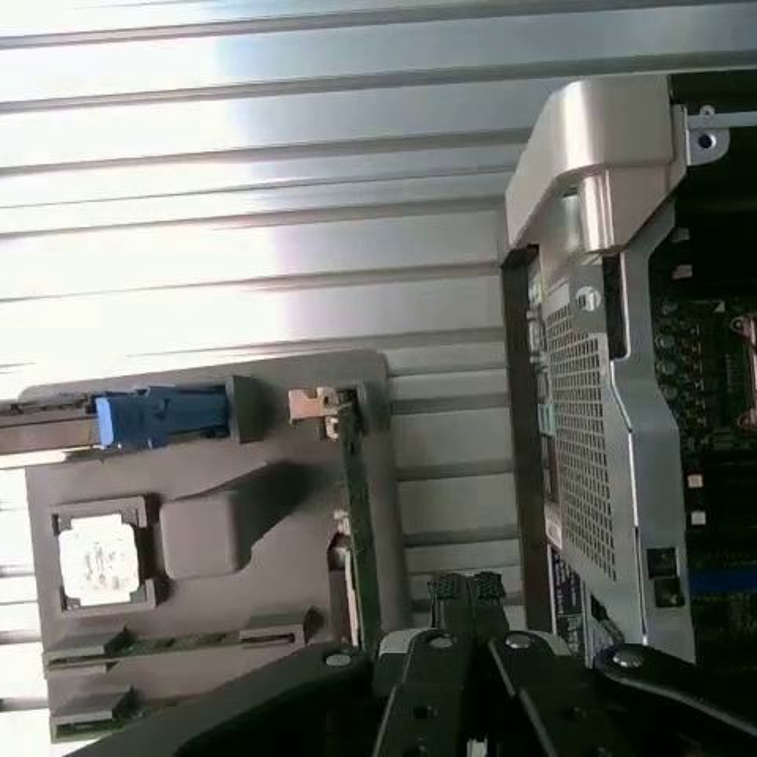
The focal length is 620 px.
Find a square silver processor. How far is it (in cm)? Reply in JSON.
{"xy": [100, 555], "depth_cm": 34.6}
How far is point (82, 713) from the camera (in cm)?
33.7
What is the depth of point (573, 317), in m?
0.26
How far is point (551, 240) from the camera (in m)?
0.30
